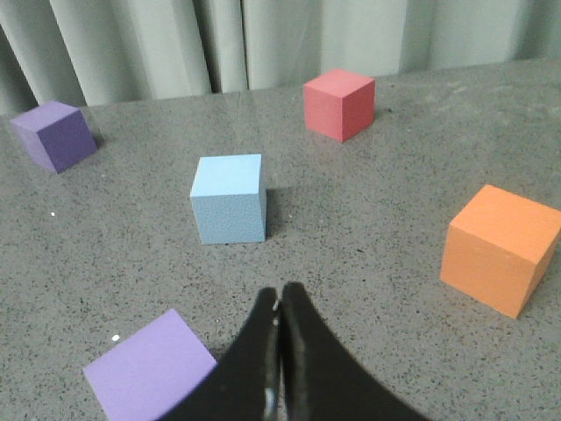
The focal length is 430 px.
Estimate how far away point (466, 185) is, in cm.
43.7
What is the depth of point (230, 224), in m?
0.392
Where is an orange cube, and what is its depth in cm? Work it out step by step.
Location: (501, 240)
Endpoints: (472, 297), (522, 197)
Apparent size = √((522 - 472)² + (297 - 197)²) = 112 px
Actual size ≈ 8.3 cm
Depth = focal length · actual size / apparent size = 430 · 8.3 / 112 = 31.9 cm
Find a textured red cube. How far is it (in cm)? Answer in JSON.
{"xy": [337, 96], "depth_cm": 49.1}
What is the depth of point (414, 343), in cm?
30.9
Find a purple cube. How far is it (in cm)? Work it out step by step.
Location: (53, 132)
Endpoints: (40, 106), (72, 164)
Apparent size = √((72 - 40)² + (164 - 106)²) = 66 px
Actual size ≈ 8.1 cm
Depth = focal length · actual size / apparent size = 430 · 8.1 / 66 = 52.8 cm
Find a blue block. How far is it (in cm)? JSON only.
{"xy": [229, 196], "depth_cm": 37.1}
